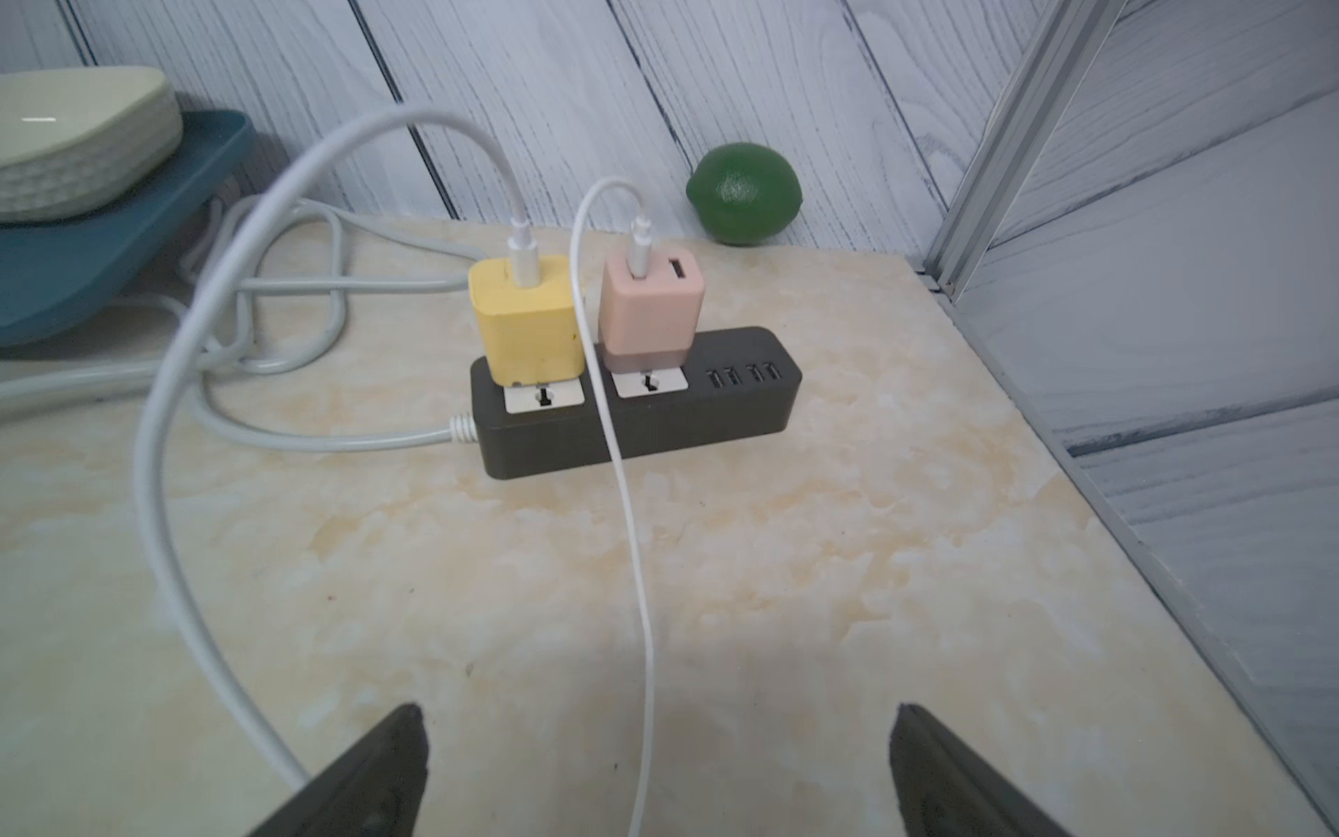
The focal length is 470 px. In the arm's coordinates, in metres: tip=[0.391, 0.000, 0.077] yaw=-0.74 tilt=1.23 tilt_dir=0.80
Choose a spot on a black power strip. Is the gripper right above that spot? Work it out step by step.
Black power strip: at (741, 373)
Spot straight below the gripper: (659, 786)
Offset right in the picture ≈ 0.034 m
Offset up in the picture ≈ 0.145 m
Picture right, in the arm's axes = (cos(yaw), sin(yaw)) = (cos(-0.74), sin(-0.74)) = (0.738, -0.674)
Picture up, in the arm's axes = (-sin(yaw), cos(yaw)) = (0.674, 0.738)
Move = offset right · picture right + offset up · picture up = 0.034 · (0.738, -0.674) + 0.145 · (0.674, 0.738) = (0.123, 0.084) m
New position = tip + move = (0.391, 0.000) + (0.123, 0.084) = (0.514, 0.084) m
Length of the move = √(0.123² + 0.084²) = 0.149 m
Lined up (within 0.02 m)? 0.149 ≥ 0.02, so no
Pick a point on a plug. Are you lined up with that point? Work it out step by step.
Plug: at (653, 306)
Spot straight below the gripper: (659, 786)
Offset right in the picture ≈ -0.009 m
Offset up in the picture ≈ 0.138 m
Picture right, in the arm's axes = (cos(yaw), sin(yaw)) = (cos(-0.74), sin(-0.74)) = (0.738, -0.674)
Picture up, in the arm's axes = (-sin(yaw), cos(yaw)) = (0.674, 0.738)
Move = offset right · picture right + offset up · picture up = -0.009 · (0.738, -0.674) + 0.138 · (0.674, 0.738) = (0.086, 0.108) m
New position = tip + move = (0.391, 0.000) + (0.086, 0.108) = (0.477, 0.108) m
Length of the move = √(0.086² + 0.108²) = 0.138 m
Lined up (within 0.02 m)? 0.138 ≥ 0.02, so no
